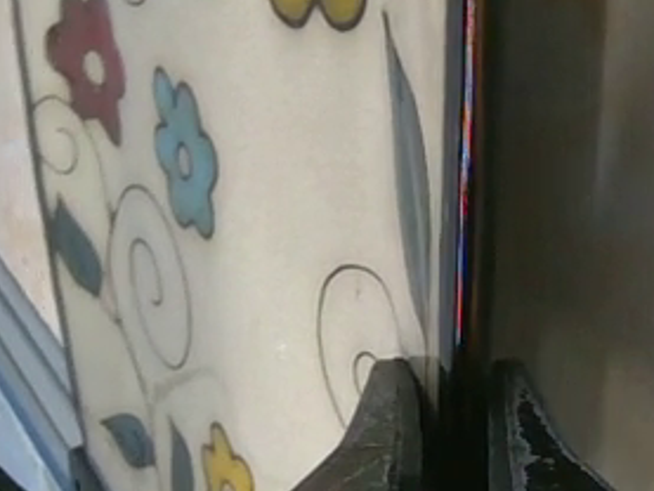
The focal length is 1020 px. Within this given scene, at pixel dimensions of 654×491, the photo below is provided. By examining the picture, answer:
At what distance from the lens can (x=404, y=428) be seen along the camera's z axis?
11.5 cm

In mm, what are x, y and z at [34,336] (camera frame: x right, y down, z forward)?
(-116, 37, 441)

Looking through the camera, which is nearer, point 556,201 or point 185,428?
point 556,201

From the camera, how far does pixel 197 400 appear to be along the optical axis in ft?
0.80

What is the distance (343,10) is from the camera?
0.506ft

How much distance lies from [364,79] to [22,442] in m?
0.36

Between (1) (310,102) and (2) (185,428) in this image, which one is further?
(2) (185,428)

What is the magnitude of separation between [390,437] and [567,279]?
47 millimetres

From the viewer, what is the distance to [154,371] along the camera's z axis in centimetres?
26.6

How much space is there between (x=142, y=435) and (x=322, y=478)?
0.19m

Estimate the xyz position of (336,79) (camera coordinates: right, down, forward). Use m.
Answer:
(0.002, -0.026, 0.161)

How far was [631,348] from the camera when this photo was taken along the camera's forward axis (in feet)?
0.45

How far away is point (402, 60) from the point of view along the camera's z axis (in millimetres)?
142

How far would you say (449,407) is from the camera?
124 mm

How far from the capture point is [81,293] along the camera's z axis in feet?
1.00

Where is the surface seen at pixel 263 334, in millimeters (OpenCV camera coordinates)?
(-11, 17, 206)

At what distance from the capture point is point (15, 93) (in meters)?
0.39

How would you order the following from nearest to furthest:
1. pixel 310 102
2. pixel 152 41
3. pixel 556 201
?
pixel 556 201 < pixel 310 102 < pixel 152 41

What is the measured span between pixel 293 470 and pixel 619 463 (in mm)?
80

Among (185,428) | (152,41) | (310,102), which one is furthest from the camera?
(185,428)

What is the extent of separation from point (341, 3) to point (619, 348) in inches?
2.57

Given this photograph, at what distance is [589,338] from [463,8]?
51 millimetres
